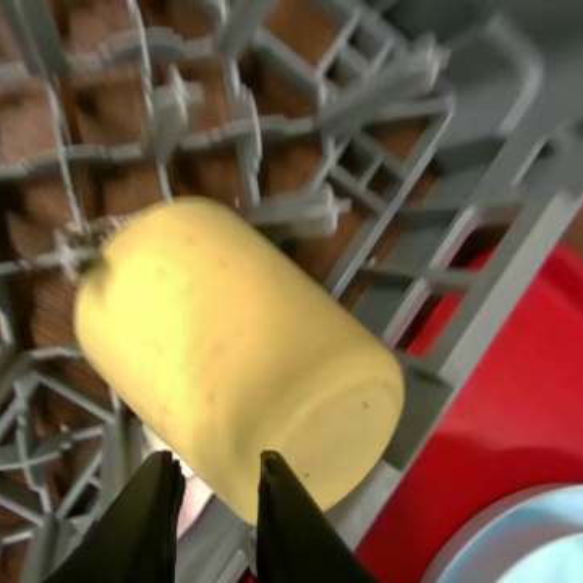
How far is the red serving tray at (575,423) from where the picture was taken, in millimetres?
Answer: 280 millimetres
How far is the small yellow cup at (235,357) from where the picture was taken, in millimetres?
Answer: 133 millimetres
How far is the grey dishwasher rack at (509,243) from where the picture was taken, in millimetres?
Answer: 162 millimetres
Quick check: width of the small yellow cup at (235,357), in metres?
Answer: 0.062 metres
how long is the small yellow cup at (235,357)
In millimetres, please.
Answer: 104 millimetres
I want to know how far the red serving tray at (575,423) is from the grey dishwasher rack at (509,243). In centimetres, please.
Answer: 17.8 centimetres
